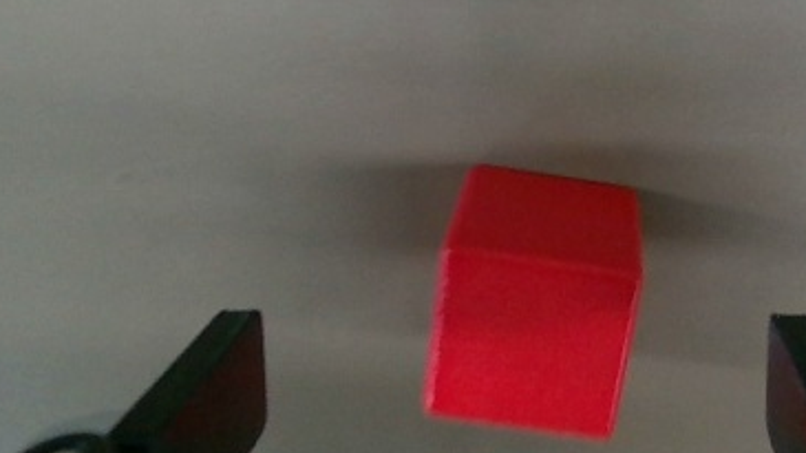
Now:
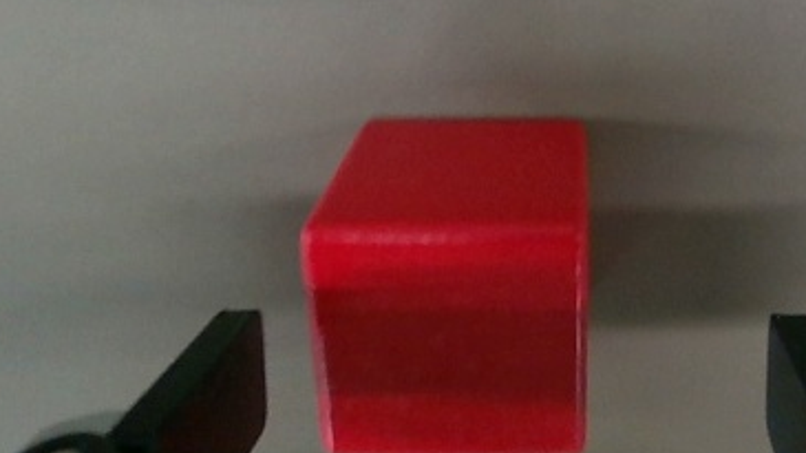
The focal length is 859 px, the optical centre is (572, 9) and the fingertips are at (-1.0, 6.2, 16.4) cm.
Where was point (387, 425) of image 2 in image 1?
[474, 397]
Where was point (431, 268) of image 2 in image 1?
[524, 287]
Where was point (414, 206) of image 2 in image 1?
[516, 239]
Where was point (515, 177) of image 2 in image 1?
[593, 222]
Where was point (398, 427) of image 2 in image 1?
[482, 400]
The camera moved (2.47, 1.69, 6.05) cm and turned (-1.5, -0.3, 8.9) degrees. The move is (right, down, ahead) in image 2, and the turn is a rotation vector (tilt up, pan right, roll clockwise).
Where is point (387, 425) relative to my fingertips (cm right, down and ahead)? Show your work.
Same point in image 1: (474, 397)
Lens distortion: small
Without the rotation = (474, 397) rotated by (1.5, 0.3, -8.9) degrees = (538, 380)
Disparity in x = 538 - 387 = 151 px
Pixels from centre = 538 - 572 = -34 px
Depth = (focal length × move right - pixels from centre × move ahead) / disparity = (859 × 2.47 - (-34) × 6.05) / 151 = (2121.73 - (-205.7)) / 151 = 2327.43 / 151 = 15.4 cm
Right of the camera = (x - centre x) × depth / focal length = (387 - 572) × 15.4 / 859 = -3.3 cm
Down from the camera = (y - centre y) × depth / focal length = (425 - 9) × 15.4 / 859 = 7.5 cm
Offset = (right, down, depth) - fingertips = (-3.3, 7.5, 15.4) - (-1.0, 6.2, 16.4) = (-2.3, 1.3, -1.0) cm
Would the fingertips close on that exact spot? maybe
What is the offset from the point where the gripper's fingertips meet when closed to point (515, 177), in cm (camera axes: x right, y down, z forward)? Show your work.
Same point in image 1: (593, 222)
Lens distortion: small
Without the rotation = (593, 222) rotated by (1.5, 0.3, -8.9) degrees = (628, 192)
Disparity in x = 628 - 515 = 113 px
Pixels from centre = 628 - 572 = 56 px
Depth = (focal length × move right - pixels from centre × move ahead) / disparity = (859 × 2.47 - 56 × 6.05) / 113 = (2121.73 - 338.8) / 113 = 1782.93 / 113 = 15.8 cm
Right of the camera = (x - centre x) × depth / focal length = (515 - 572) × 15.8 / 859 = -1.0 cm
Down from the camera = (y - centre y) × depth / focal length = (177 - 9) × 15.8 / 859 = 3.1 cm
Offset = (right, down, depth) - fingertips = (-1.0, 3.1, 15.8) - (-1.0, 6.2, 16.4) = (0.0, -3.1, -0.6) cm
Would the fingertips close on that exact spot? no
